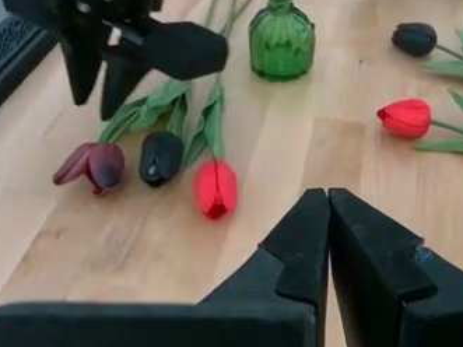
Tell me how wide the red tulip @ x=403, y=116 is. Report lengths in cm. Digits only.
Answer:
4
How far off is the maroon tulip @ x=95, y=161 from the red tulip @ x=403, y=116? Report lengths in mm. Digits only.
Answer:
259
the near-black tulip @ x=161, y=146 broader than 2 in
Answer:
no
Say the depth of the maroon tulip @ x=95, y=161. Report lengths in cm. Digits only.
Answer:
35
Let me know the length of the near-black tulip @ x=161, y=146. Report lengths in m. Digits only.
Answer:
0.05
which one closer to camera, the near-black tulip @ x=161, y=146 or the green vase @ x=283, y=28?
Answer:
near-black tulip
